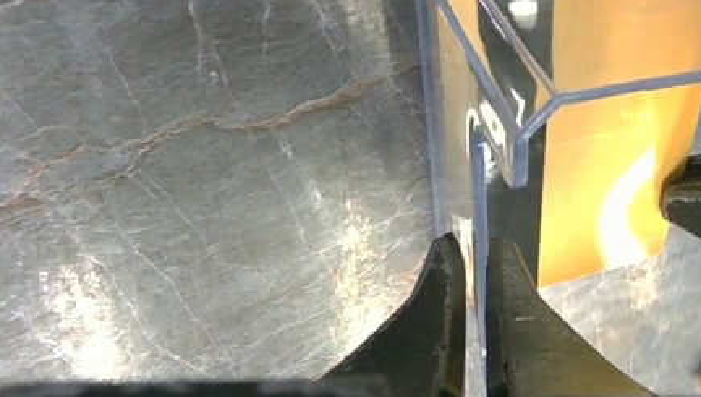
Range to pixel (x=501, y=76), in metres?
0.117 metres
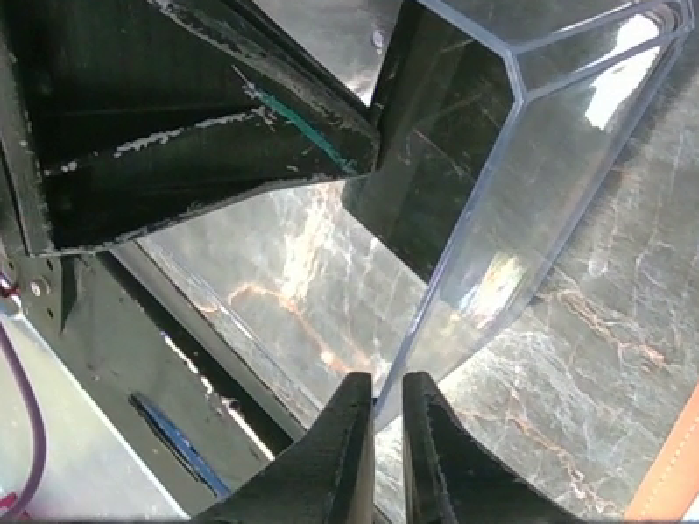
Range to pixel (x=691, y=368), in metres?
0.167 metres
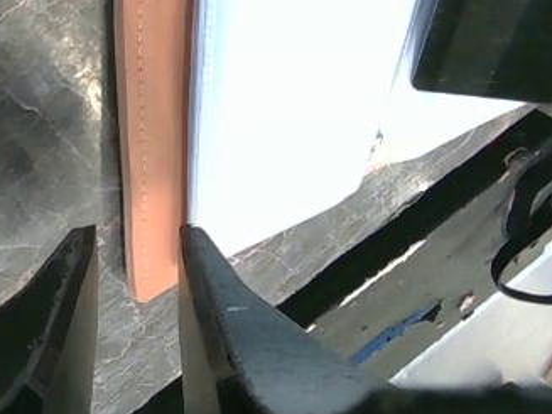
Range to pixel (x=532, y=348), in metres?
0.582 metres
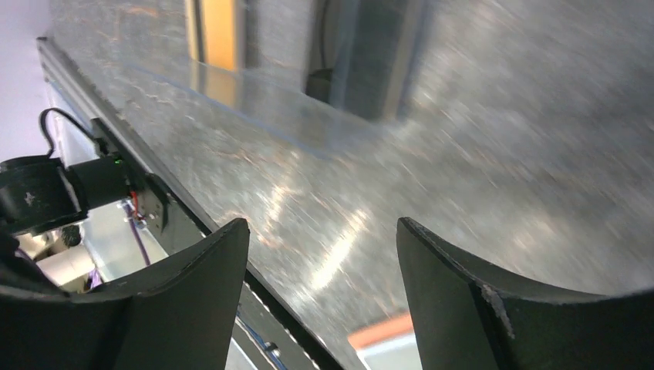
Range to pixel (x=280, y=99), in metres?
0.237 metres
